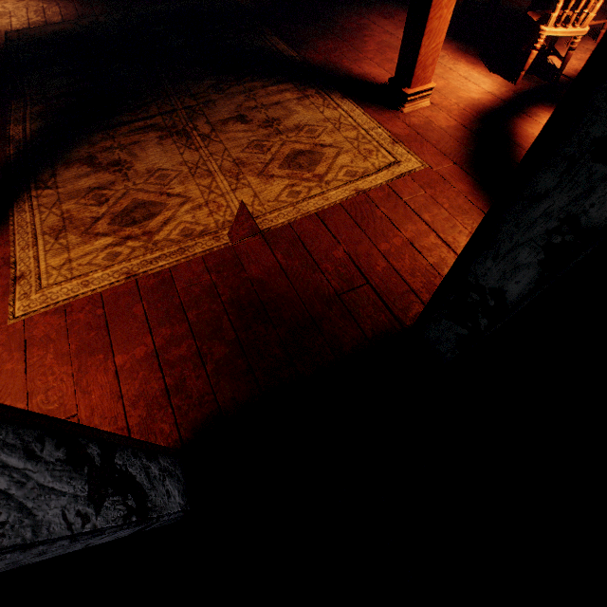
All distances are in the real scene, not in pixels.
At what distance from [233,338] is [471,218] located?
2119 mm

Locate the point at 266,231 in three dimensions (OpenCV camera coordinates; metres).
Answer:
(-0.30, -0.57, 2.42)

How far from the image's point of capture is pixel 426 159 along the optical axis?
2895 mm

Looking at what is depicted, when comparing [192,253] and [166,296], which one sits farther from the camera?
[192,253]

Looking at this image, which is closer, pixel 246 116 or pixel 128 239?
pixel 128 239

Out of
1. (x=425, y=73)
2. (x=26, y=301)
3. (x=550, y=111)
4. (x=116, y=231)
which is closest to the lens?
(x=26, y=301)

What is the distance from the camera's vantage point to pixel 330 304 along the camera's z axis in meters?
2.09

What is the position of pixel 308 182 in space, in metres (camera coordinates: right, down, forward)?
(0.05, -1.08, 2.71)

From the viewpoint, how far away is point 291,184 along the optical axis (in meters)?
2.70

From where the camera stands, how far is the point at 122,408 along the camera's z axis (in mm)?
1758

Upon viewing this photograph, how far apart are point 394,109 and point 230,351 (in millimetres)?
3189

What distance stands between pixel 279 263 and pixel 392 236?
92 centimetres

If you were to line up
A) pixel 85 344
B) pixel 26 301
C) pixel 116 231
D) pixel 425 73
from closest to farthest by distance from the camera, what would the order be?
1. pixel 85 344
2. pixel 26 301
3. pixel 116 231
4. pixel 425 73

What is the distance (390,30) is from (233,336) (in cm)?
517

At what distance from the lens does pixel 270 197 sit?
2615 millimetres

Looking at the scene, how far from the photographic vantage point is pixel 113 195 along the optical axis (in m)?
2.65

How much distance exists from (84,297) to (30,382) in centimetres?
62

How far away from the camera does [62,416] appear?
68.4 inches

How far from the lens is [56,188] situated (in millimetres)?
2695

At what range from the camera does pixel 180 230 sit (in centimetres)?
243

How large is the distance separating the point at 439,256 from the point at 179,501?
7.30 feet

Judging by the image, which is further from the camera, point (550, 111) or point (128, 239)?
point (550, 111)

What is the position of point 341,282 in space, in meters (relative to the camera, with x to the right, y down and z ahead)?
(0.28, -0.15, 2.19)
